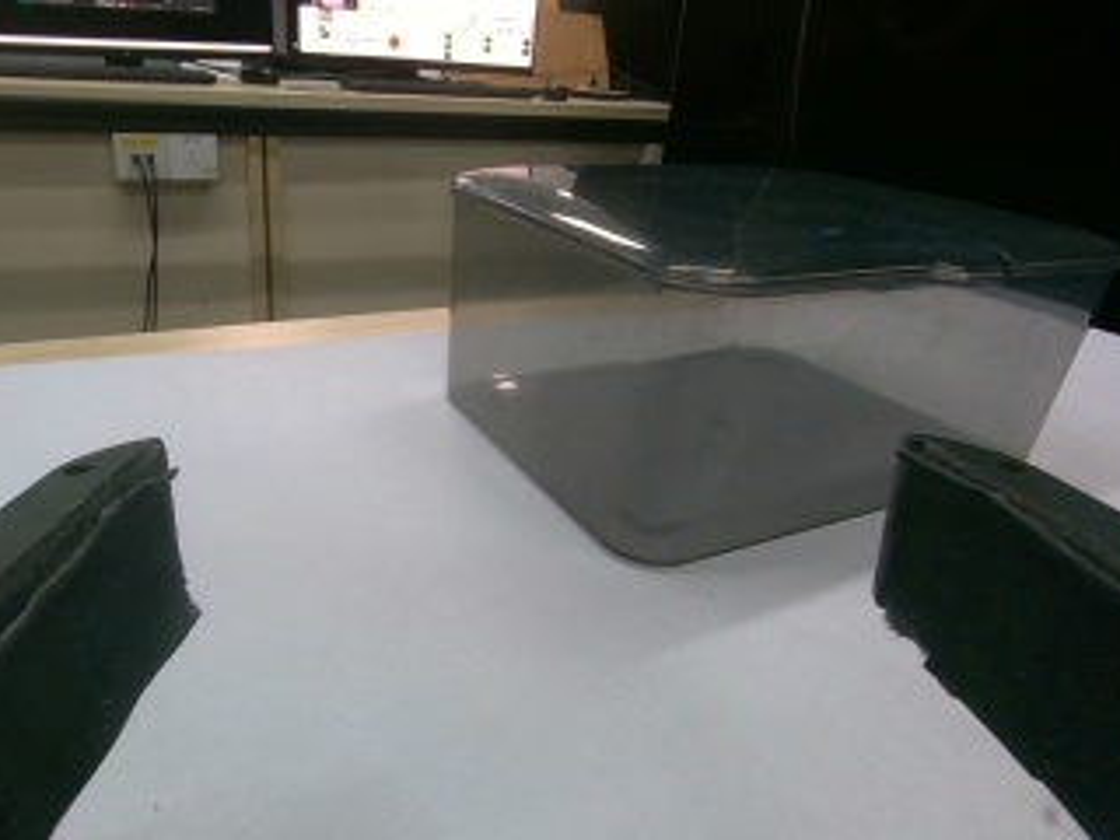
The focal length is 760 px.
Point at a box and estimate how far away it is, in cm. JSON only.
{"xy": [726, 323], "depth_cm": 21.7}
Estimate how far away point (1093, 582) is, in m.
0.066
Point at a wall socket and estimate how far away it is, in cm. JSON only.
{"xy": [187, 152], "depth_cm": 131.9}
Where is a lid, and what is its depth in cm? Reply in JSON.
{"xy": [726, 229], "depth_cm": 25.6}
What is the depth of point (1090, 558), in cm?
6.7
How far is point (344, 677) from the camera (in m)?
0.205
